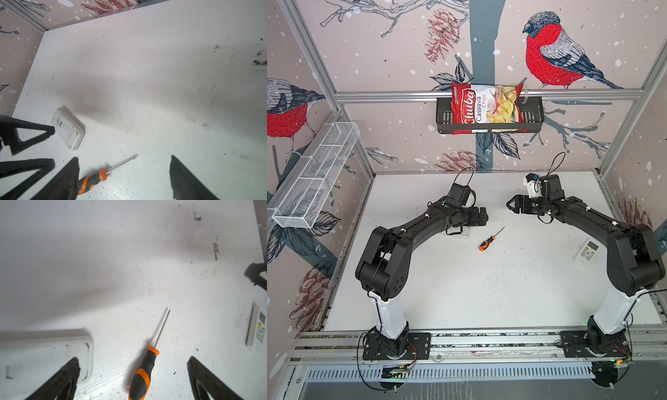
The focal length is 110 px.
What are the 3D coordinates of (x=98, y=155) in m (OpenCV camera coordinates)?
(-0.079, 0.115, 0.245)

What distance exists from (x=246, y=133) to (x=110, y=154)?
0.720 ft

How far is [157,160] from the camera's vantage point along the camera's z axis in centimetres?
19.7

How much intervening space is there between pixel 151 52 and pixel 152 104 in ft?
0.36

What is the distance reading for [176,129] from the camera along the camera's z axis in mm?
197

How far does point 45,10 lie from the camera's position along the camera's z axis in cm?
45.5

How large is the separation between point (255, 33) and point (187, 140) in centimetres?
18.5

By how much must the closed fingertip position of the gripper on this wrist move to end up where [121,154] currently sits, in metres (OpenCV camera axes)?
(-0.015, 0.052, 0.130)

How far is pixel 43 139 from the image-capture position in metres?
0.21

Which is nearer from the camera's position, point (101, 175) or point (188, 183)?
point (188, 183)

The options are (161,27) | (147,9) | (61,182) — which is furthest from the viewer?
(147,9)

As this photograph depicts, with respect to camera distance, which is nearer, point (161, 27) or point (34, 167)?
point (34, 167)

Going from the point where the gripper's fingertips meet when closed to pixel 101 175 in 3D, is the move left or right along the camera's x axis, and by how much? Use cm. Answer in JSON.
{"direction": "left", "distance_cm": 5.3}

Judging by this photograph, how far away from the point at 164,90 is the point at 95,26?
1.015 feet

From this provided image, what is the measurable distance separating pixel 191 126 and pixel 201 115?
0.02 meters

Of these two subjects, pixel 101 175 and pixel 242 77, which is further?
pixel 101 175

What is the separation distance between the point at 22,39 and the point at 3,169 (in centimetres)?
66.6

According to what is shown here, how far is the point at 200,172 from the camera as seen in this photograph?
172 millimetres

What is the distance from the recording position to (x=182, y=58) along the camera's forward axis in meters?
0.22

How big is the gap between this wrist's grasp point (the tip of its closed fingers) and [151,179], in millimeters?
130

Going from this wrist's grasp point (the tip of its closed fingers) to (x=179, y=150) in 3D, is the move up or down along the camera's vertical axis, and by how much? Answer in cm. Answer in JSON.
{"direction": "down", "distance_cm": 2.7}

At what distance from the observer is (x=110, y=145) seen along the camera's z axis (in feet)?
0.78

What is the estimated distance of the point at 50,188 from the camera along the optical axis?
0.06 metres

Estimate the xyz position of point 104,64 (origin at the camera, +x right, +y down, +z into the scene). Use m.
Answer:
(-0.081, -0.092, 0.303)

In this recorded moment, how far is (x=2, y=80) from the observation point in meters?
0.47

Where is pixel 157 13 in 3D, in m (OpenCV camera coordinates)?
(0.055, -0.192, 0.268)

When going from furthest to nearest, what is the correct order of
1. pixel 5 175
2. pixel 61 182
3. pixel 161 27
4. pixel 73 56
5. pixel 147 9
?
pixel 73 56 > pixel 147 9 > pixel 161 27 > pixel 5 175 > pixel 61 182
